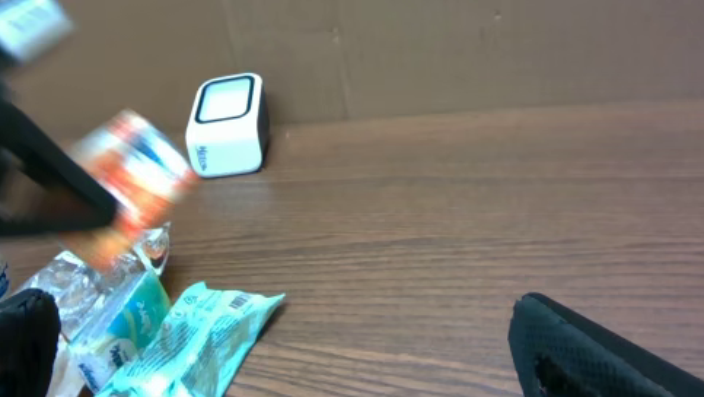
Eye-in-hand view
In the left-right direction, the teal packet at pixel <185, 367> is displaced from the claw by 2.4 inches to the left.
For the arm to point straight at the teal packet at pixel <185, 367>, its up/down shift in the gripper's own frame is 6.6 inches down.
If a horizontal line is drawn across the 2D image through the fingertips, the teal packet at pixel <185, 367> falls below it.
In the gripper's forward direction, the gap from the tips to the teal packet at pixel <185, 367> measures 5.0 inches.
